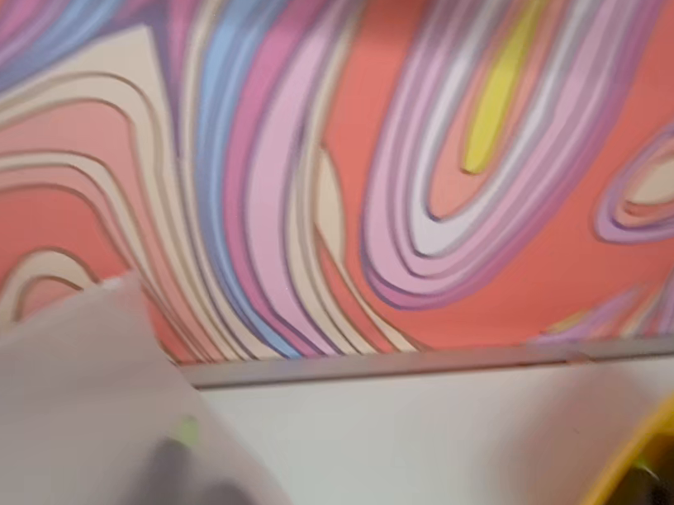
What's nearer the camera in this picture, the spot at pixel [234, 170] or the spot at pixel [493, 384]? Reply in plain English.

The spot at pixel [234, 170] is closest.

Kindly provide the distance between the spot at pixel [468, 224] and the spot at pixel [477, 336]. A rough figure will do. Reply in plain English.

That's roughly 0.15 m.

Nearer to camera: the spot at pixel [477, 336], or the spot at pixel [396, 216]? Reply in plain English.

The spot at pixel [396, 216] is nearer.

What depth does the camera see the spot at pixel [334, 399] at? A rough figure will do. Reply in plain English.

Somewhere near 0.46 m.

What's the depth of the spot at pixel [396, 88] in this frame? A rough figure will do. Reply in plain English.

That's 0.36 m.

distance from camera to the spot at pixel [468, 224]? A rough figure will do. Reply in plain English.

Its depth is about 0.46 m.

